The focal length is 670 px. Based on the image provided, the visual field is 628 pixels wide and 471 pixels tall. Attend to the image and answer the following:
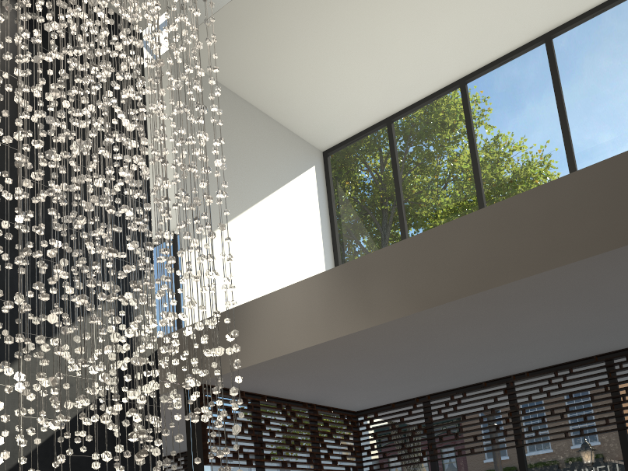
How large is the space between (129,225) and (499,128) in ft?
14.2

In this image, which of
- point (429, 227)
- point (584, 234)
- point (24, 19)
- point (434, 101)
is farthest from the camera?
point (434, 101)

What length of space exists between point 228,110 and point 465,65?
2.38m

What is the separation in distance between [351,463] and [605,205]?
4014 millimetres

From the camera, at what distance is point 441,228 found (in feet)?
14.0

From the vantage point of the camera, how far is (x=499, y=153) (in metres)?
6.91

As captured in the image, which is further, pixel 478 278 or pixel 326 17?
pixel 326 17

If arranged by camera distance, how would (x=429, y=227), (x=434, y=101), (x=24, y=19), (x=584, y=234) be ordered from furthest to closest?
(x=434, y=101), (x=429, y=227), (x=24, y=19), (x=584, y=234)

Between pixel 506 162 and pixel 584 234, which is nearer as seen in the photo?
pixel 584 234

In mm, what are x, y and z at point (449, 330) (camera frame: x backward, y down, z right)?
(-4593, 641, 928)

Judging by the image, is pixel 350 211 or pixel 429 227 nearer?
pixel 429 227

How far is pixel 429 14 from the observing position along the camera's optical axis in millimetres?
6625

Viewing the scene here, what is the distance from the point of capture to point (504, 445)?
5.87 m

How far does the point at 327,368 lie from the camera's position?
5.20 meters

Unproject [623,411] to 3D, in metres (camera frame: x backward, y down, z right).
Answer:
(-5.38, 1.42, 2.56)

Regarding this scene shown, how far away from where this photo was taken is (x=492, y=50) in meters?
7.12

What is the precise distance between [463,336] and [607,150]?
254 cm

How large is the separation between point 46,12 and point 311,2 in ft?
7.05

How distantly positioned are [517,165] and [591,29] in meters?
1.29

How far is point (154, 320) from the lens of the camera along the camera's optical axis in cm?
313

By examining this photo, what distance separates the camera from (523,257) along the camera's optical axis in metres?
3.88

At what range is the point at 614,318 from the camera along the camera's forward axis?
469 centimetres

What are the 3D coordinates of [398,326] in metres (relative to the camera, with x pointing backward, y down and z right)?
(-4.41, 0.59, 0.55)
